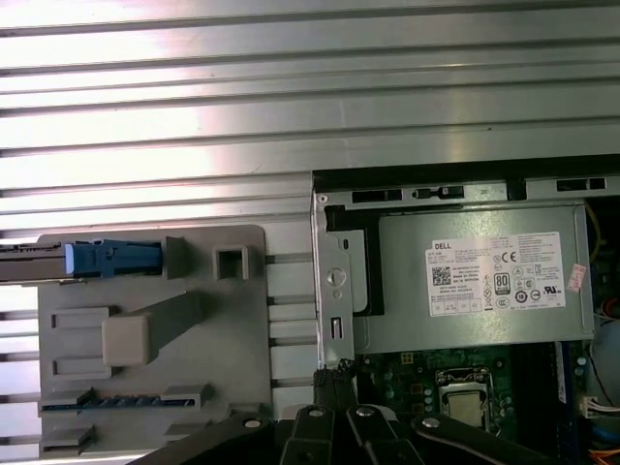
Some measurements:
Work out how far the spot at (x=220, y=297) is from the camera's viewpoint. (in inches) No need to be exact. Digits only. 14
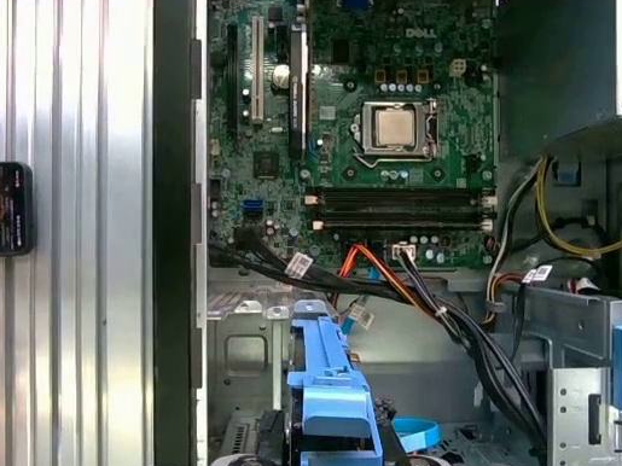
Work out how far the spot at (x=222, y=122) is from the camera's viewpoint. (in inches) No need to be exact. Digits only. 16
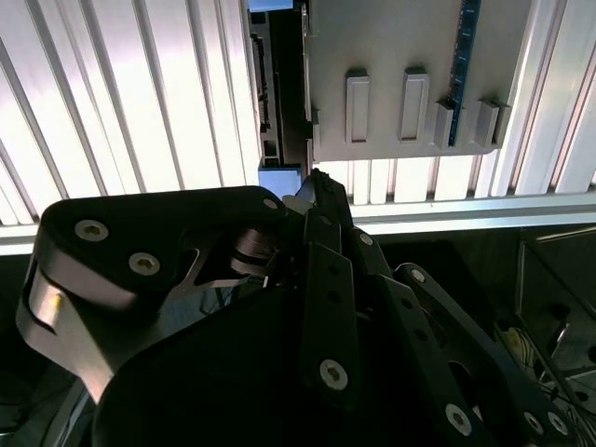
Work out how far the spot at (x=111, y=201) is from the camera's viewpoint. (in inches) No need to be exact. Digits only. 3
